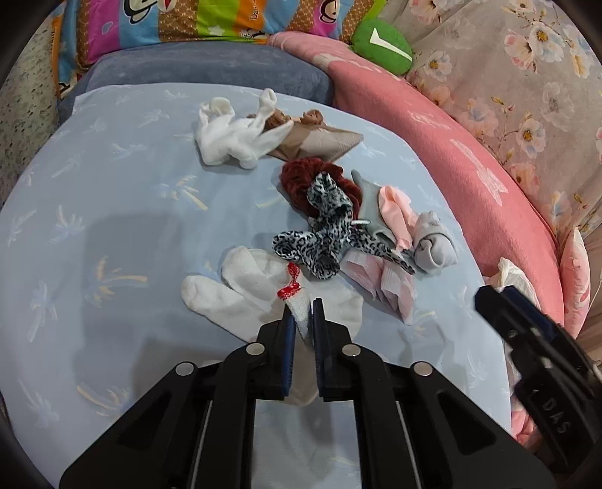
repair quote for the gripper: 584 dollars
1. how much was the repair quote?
584 dollars
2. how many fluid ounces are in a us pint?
16 fluid ounces
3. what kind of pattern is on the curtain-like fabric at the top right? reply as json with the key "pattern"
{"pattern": "floral"}
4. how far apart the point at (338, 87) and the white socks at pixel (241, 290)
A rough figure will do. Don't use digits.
sixty-nine centimetres
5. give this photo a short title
gripper sorting small fabric items
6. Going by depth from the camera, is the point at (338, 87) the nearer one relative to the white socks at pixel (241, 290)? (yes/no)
no
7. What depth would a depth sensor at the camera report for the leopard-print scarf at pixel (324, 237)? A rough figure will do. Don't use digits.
seventeen centimetres
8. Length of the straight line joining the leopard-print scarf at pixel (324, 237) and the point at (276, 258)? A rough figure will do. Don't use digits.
four centimetres
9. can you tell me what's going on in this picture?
a black two-fingered gripper is reaching over a light blue surface toward a white cloth item, with a pile of small fabric pieces just beyond it.
